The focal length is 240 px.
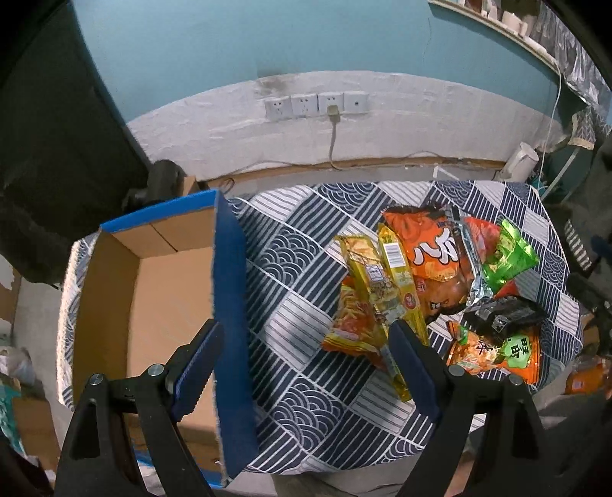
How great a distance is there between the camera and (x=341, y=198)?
0.33 meters

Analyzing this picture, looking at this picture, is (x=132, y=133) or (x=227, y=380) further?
(x=132, y=133)

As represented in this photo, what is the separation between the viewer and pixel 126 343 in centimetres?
25.6

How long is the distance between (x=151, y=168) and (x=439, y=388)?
930mm

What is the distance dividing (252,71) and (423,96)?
0.53 m

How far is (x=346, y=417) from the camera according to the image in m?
0.21

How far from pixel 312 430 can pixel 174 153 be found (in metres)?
0.86

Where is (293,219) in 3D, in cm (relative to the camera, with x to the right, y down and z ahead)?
(-1.5, -5.1, 31.4)

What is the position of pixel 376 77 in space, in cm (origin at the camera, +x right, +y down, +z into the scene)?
(21.0, -52.7, 51.3)

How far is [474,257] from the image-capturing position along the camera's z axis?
0.736 ft

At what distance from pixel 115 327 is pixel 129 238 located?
5.22 inches

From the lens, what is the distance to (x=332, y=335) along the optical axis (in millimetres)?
219

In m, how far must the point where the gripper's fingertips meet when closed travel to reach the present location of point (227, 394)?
0.10

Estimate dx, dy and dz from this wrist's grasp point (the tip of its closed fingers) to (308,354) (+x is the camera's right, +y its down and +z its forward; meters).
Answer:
(0.004, 0.070, 0.109)

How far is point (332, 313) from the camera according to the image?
0.852ft

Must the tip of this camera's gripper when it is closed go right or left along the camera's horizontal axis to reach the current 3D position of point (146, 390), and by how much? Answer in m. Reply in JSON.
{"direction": "left", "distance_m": 0.054}

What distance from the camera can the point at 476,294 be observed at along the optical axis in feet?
0.71

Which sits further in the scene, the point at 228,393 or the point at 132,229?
the point at 132,229

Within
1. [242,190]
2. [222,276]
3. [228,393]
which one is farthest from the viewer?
[242,190]

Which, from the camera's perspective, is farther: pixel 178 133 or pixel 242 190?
pixel 242 190

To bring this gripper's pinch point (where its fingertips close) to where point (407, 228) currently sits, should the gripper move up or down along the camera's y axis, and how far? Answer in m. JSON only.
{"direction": "up", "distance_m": 0.069}

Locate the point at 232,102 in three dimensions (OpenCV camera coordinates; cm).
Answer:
(-21.2, -45.7, 56.0)

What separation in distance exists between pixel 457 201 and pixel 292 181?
61.6 centimetres

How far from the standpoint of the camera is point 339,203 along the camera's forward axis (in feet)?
1.06

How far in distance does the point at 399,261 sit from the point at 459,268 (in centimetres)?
7.6

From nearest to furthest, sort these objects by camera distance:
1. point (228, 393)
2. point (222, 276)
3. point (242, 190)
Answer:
point (228, 393) < point (222, 276) < point (242, 190)

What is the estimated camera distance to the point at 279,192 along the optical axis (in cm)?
34.0
